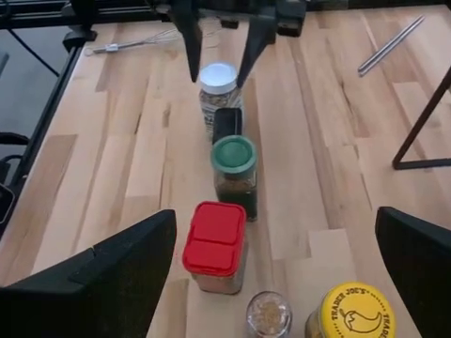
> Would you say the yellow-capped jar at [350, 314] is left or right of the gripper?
right
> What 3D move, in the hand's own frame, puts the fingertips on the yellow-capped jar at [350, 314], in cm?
right 5.7 centimeters, down 10.7 centimeters, forward 6.0 centimeters
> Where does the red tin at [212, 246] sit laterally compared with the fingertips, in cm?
left 4.2 centimeters
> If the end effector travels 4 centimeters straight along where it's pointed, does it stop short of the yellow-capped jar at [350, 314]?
yes
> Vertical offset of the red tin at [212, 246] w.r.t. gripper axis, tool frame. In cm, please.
down 9.8 centimeters
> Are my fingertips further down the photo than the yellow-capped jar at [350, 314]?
no
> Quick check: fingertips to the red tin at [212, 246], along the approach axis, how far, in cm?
around 12.6 centimeters
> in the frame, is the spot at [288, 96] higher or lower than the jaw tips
higher
